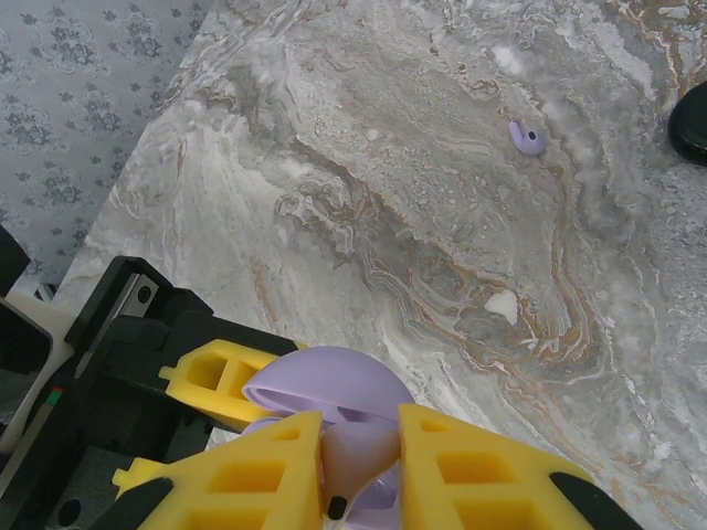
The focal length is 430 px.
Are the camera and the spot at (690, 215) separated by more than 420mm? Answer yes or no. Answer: No.
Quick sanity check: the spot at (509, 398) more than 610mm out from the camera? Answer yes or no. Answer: No.
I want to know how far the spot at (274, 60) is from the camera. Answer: Roughly 459mm.
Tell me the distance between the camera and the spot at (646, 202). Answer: Roughly 239mm.
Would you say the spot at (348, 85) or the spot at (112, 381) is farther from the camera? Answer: The spot at (348, 85).
